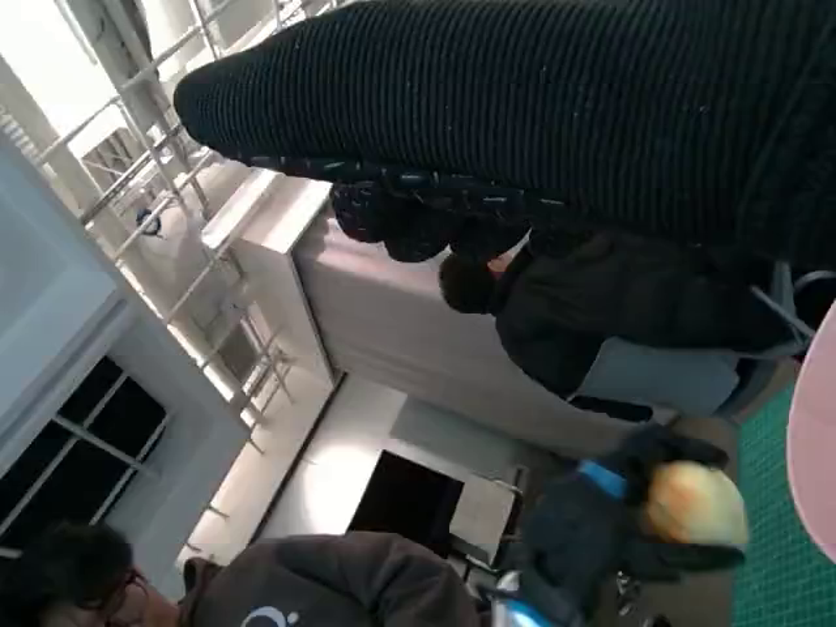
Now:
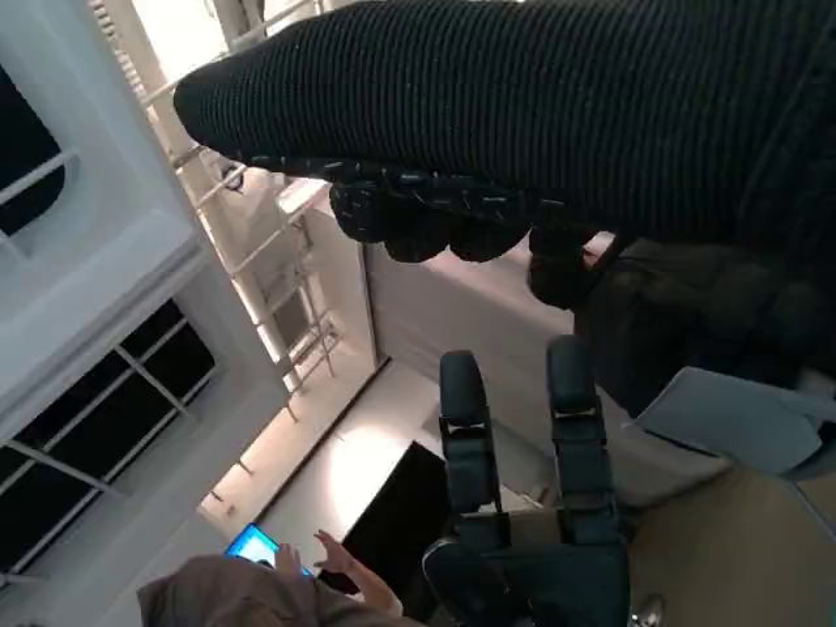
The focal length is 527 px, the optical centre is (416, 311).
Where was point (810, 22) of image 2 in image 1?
on the gripper
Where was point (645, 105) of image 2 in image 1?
on the gripper
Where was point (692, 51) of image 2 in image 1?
on the gripper
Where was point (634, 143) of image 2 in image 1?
on the gripper
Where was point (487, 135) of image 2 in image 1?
on the gripper
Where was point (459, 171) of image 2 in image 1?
on the gripper
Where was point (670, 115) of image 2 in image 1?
on the gripper
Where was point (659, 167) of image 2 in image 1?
on the gripper
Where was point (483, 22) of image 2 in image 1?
on the gripper
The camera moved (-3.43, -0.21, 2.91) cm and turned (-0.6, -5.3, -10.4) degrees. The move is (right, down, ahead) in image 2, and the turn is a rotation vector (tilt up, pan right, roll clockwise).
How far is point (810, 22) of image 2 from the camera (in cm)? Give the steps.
Same point in image 1: it moves with the camera, so can't triangulate
Estimated depth ~ 4.8 cm
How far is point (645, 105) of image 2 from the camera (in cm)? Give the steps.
Same point in image 1: it moves with the camera, so can't triangulate
Estimated depth ~ 5.7 cm
